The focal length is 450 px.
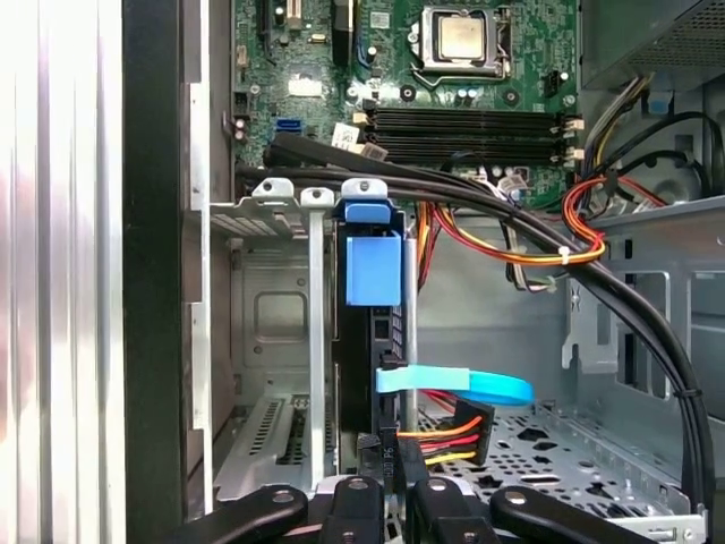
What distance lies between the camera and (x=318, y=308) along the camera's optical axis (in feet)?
0.569

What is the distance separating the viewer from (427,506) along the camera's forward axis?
103 mm

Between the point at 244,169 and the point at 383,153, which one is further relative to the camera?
the point at 244,169

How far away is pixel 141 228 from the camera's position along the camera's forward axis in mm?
147

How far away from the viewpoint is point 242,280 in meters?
0.317

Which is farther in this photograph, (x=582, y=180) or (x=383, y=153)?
(x=582, y=180)

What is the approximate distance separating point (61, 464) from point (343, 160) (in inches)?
11.47

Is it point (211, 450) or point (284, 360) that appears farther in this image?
point (284, 360)

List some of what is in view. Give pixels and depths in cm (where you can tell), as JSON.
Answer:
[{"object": "light blue data cable", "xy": [453, 387]}, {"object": "disk", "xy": [373, 341], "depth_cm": 17.1}, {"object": "metal drive cage", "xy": [278, 307], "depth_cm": 31.9}]

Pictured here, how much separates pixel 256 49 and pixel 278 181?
188 mm

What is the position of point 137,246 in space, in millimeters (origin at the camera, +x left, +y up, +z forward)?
(74, 10, 147)

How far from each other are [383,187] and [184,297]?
3.23 inches

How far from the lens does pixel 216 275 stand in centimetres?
27.0

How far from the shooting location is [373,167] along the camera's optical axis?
0.242 m

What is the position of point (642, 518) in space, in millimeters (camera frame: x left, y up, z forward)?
(-107, -92, 170)

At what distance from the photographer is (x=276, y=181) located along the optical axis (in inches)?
6.54

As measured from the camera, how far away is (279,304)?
31.9 cm

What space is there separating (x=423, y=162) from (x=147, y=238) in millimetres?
208
